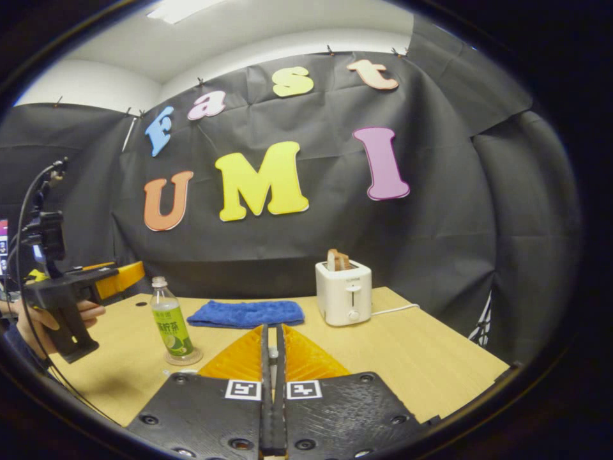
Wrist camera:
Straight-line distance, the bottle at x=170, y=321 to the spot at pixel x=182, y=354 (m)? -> About 0.09 meters.
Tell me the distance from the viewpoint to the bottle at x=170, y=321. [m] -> About 0.27 meters.
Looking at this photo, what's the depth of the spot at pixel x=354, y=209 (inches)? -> About 26 inches.
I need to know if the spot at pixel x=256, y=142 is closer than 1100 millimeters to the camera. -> Yes.
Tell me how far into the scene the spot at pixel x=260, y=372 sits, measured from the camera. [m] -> About 0.07 meters.
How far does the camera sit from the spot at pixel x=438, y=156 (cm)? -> About 60 centimeters.
